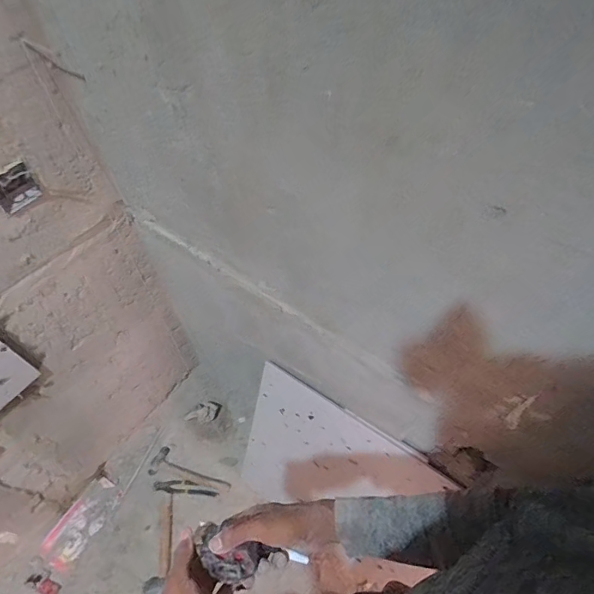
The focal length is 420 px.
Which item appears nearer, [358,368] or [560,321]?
[560,321]

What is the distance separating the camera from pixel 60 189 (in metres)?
0.804

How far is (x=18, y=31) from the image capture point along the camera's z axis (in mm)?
614

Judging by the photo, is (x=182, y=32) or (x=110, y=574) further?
(x=110, y=574)

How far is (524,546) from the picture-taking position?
0.863 ft

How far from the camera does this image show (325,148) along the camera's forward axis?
47.9 centimetres

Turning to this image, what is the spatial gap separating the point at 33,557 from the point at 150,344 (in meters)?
0.748

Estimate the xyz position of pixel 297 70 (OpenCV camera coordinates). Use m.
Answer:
(0.000, -0.227, 0.418)

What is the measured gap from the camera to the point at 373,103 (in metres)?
0.397

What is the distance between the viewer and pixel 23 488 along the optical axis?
1164 mm

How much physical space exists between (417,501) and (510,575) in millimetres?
242

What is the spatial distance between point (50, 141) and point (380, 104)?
2.069ft

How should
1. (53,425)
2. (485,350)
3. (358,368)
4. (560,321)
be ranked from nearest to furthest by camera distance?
(560,321) < (485,350) < (358,368) < (53,425)

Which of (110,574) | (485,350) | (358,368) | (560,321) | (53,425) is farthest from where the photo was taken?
(110,574)

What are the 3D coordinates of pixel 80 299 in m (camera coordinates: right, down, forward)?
(-0.513, 0.006, 0.988)

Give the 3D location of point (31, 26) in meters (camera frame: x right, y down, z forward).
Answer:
(-0.402, -0.408, 0.631)

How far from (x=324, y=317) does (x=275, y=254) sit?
0.482 feet

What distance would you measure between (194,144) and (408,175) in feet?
1.116

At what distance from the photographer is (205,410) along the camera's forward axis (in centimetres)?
149.5

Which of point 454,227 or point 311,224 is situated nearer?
point 454,227

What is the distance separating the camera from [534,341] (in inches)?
19.36

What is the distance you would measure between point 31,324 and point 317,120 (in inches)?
31.22

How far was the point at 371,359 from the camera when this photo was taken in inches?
30.00
